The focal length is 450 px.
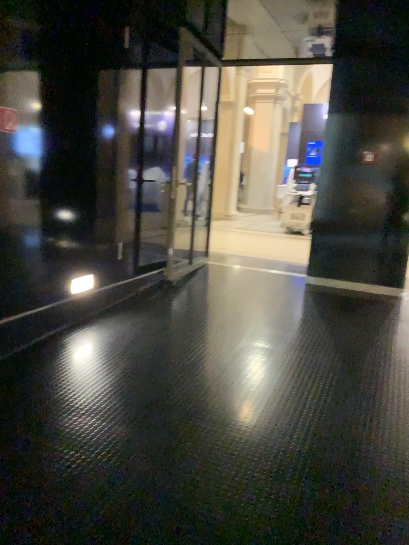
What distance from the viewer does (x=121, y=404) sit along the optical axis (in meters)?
2.63

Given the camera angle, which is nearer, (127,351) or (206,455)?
(206,455)

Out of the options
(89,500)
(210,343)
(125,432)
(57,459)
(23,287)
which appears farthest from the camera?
(210,343)

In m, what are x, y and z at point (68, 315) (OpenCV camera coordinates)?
(-1.09, 0.39, 3.67)

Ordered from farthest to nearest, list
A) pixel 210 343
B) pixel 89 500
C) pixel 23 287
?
pixel 210 343 > pixel 23 287 > pixel 89 500

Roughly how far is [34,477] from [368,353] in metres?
2.47

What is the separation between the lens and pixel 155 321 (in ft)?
12.9

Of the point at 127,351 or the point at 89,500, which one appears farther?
the point at 127,351

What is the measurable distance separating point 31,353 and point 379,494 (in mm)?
2360

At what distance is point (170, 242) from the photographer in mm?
4906

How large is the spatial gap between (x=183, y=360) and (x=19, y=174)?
5.51ft

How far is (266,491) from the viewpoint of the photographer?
6.52ft

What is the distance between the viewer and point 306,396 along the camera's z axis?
110 inches

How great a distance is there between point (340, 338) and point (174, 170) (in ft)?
7.68

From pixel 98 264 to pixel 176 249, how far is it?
1.07 metres

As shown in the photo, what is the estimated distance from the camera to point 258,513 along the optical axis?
73.0 inches

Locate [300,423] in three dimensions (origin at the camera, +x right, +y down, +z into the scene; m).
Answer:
(0.53, 0.87, 2.51)

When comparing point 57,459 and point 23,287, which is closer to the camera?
point 57,459

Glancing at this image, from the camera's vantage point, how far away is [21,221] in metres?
3.10

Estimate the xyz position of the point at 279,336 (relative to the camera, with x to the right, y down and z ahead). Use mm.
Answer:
(617, 572, 3723)

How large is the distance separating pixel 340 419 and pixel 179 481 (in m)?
1.04

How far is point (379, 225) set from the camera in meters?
4.82

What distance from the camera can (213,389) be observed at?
284 centimetres
